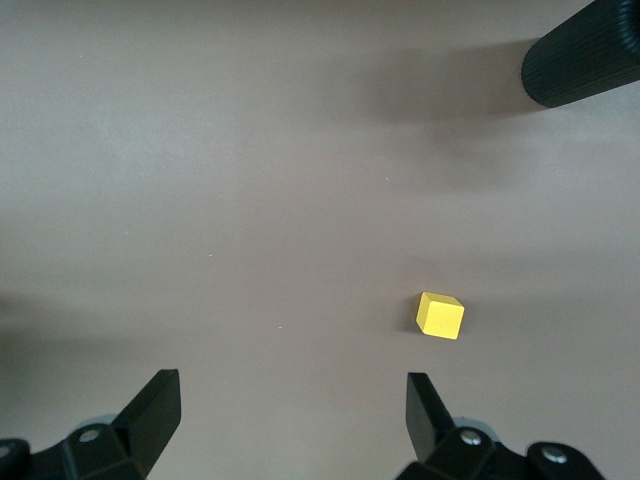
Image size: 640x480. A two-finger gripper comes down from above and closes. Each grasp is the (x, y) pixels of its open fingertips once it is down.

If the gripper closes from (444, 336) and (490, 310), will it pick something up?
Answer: No

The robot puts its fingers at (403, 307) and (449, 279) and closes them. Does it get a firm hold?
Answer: No

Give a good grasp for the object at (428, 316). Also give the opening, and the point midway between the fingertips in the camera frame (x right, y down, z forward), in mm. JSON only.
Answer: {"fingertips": [[406, 315], [467, 309]], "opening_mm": 90, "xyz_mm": [168, 104, 565]}

